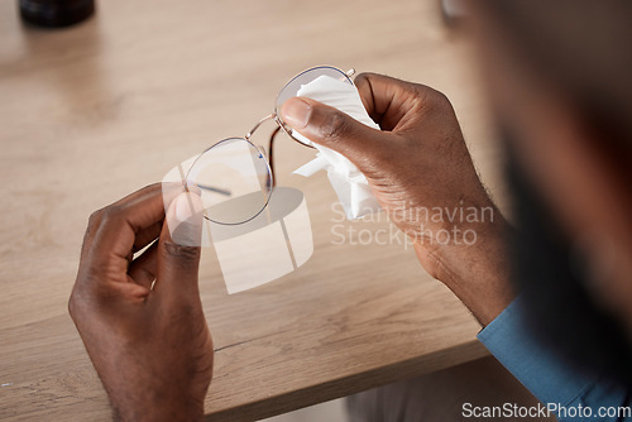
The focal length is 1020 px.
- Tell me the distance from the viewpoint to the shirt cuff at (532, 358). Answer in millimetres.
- 596 mm
